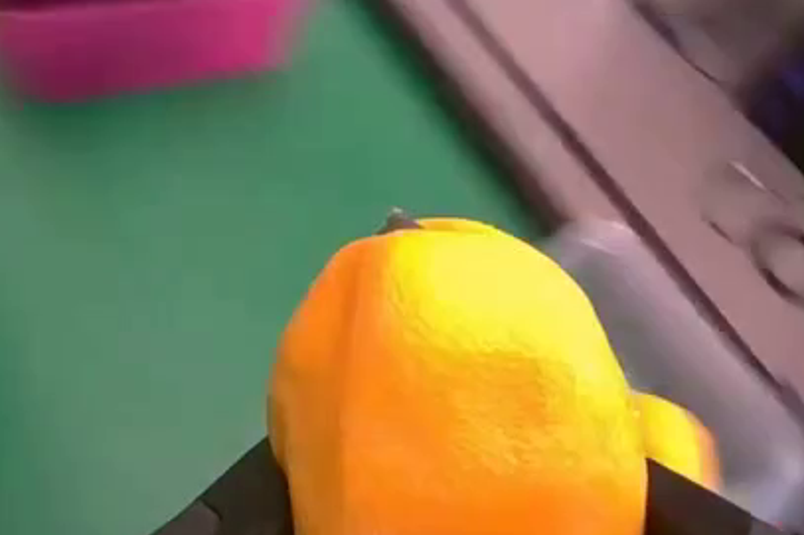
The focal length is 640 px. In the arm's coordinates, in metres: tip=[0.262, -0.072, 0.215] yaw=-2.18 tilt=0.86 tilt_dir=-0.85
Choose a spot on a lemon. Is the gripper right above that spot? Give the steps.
Lemon: at (453, 449)
Going straight down, the gripper lands at: (468, 452)
Gap right in the image ≈ -0.014 m
Gap up in the image ≈ -0.010 m
Image right, in the arm's axes = (cos(yaw), sin(yaw)) = (cos(-2.18), sin(-2.18)) = (-0.572, -0.820)
Image up, in the arm's axes = (-sin(yaw), cos(yaw)) = (0.820, -0.572)
Move = gap right × image right + gap up × image up = -0.014 × (-0.572, -0.820) + (-0.010) × (0.820, -0.572) = (0.000, 0.017) m
Target = tip + move = (0.262, -0.072) + (0.000, 0.017) = (0.262, -0.055) m
Distance to move = √(0.000² + 0.017²) = 0.017 m
Lined up (within 0.02 m)? 0.017 < 0.02, so yes
